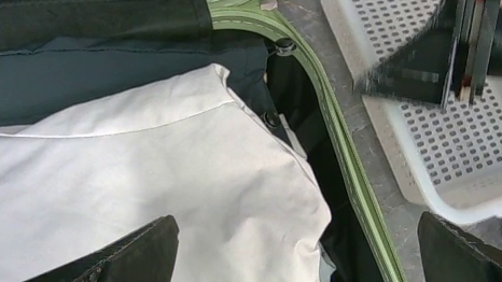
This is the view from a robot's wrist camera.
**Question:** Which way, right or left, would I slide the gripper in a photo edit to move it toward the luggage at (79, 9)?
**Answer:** left

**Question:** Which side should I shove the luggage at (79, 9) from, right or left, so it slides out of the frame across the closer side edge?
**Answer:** right

